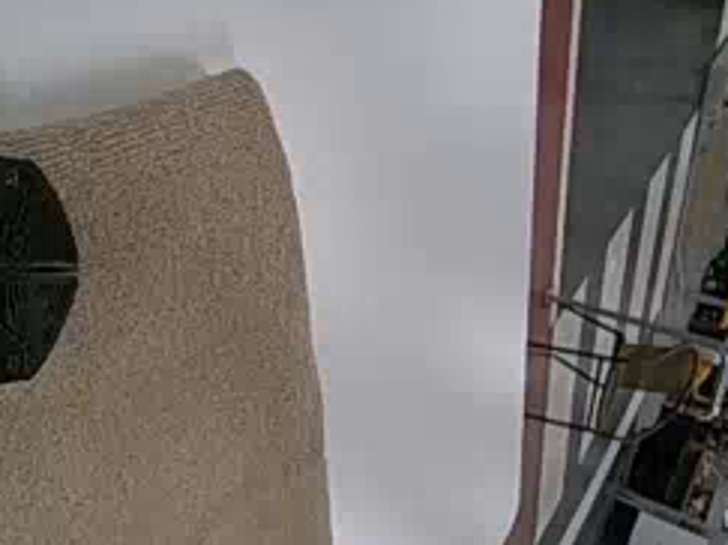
Operator: Which would the camera see as farther away: the point at (663, 76) or the towel at (169, 285)?
A: the point at (663, 76)
B: the towel at (169, 285)
Robot: A: the point at (663, 76)
Operator: Which would the camera see as farther away: the point at (576, 534) or the point at (618, 226)?
A: the point at (576, 534)
B: the point at (618, 226)
Robot: A: the point at (576, 534)
Operator: Which would the camera see as farther away: the point at (696, 4) or the point at (166, 447)?
A: the point at (696, 4)
B: the point at (166, 447)
Robot: A: the point at (696, 4)
Operator: Which would the camera see as farther away: the point at (480, 130) or the point at (561, 217)?
A: the point at (480, 130)
B: the point at (561, 217)
Robot: B: the point at (561, 217)
Operator: Measure how far the towel at (169, 285) and the point at (480, 130) are from each other. Round it.
Robot: 1 ft
